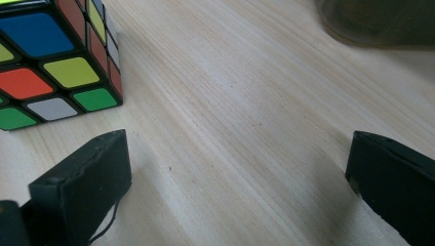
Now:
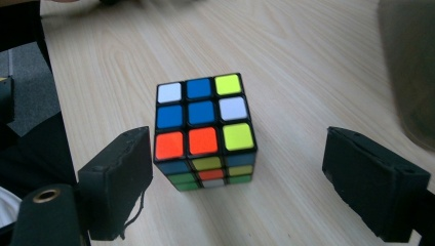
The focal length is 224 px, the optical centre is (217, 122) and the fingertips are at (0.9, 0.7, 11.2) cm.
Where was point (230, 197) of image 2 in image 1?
[89, 130]
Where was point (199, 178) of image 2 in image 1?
[13, 98]
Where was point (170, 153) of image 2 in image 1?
out of view
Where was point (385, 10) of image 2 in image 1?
out of view
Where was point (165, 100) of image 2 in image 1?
out of view
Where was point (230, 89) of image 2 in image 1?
out of view
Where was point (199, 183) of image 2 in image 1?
[28, 112]
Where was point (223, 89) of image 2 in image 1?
out of view
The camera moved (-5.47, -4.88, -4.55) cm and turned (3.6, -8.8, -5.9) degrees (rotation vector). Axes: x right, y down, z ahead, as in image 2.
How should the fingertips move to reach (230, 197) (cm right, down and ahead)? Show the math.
In image 1: (89, 130)
Lens distortion: small
Without the rotation = (89, 130) rotated by (-3.6, 8.8, 5.9) degrees = (130, 132)
Parallax in x = 130 − 230 = -100 px
Pixels from centre = 130 − 217 = -87 px
Depth = (focal length × move right − pixels from centre × move ahead) / parallax = (224 × (-5.47) − (-87) × (-4.55)) / (-100) = (-1225.28 − 395.85) / (-100) = -1621.13 / (-100) = 16.2 cm
Right of the camera = (x − centre x) × depth / focal length = (230 − 217) × 16.2 / 224 = 0.9 cm
Down from the camera = (y − centre y) × depth / focal length = (197 − 122) × 16.2 / 224 = 5.4 cm
From the fingertips = (right, down, depth) − fingertips = (0.9, 5.4, 16.2) − (0.9, 0.7, 11.2) = (0.0, 4.7, 5.0) cm
Between the fingers? no
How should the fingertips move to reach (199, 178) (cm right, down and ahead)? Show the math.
In image 1: (13, 98)
Lens distortion: small
Without the rotation = (13, 98) rotated by (-3.6, 8.8, 5.9) degrees = (72, 97)
Parallax in x = 72 − 199 = -127 px
Pixels from centre = 72 − 217 = -145 px
Depth = (focal length × move right − pixels from centre × move ahead) / parallax = (224 × (-5.47) − (-145) × (-4.55)) / (-127) = (-1225.28 − 659.75) / (-127) = -1885.03 / (-127) = 14.8 cm
Right of the camera = (x − centre x) × depth / focal length = (199 − 217) × 14.8 / 224 = -1.2 cm
Down from the camera = (y − centre y) × depth / focal length = (178 − 122) × 14.8 / 224 = 3.7 cm
From the fingertips = (right, down, depth) − fingertips = (-1.2, 3.7, 14.8) − (0.9, 0.7, 11.2) = (-2.1, 3.0, 3.6) cm
Between the fingers? no
